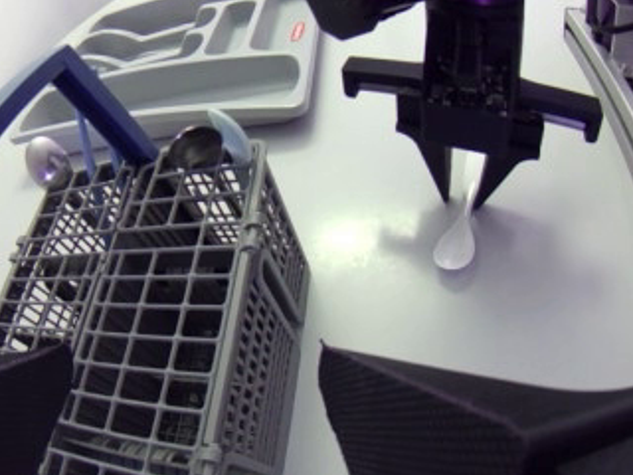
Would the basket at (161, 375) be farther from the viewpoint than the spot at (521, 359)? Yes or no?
no

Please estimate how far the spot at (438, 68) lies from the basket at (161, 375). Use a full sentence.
Measured point to point, the spot at (438, 68) and the basket at (161, 375) are 18.7 cm apart.

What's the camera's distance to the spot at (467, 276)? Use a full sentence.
Relative to the camera, the spot at (467, 276) sits at a depth of 29.0 cm.

